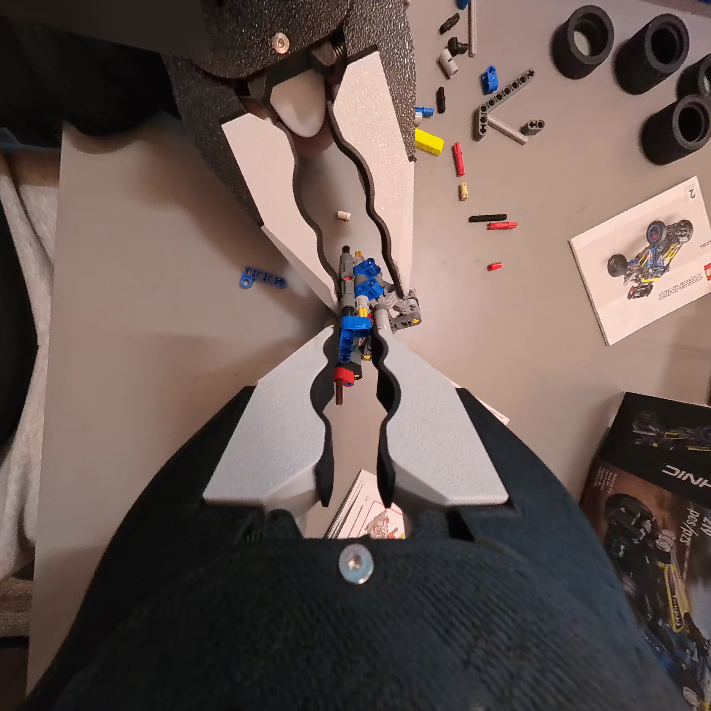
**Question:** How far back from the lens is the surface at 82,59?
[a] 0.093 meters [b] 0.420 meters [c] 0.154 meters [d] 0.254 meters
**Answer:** [c]

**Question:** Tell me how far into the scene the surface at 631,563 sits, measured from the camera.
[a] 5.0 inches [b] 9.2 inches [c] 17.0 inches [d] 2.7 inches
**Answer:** [b]

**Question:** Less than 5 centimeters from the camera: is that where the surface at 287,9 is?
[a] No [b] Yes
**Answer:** [a]

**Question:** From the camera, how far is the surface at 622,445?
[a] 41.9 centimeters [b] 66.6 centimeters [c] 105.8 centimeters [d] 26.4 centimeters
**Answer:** [d]

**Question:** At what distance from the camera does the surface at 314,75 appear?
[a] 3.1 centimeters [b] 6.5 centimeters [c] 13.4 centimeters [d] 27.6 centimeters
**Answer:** [c]

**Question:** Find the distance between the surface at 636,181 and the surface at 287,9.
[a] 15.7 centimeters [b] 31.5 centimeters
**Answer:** [b]

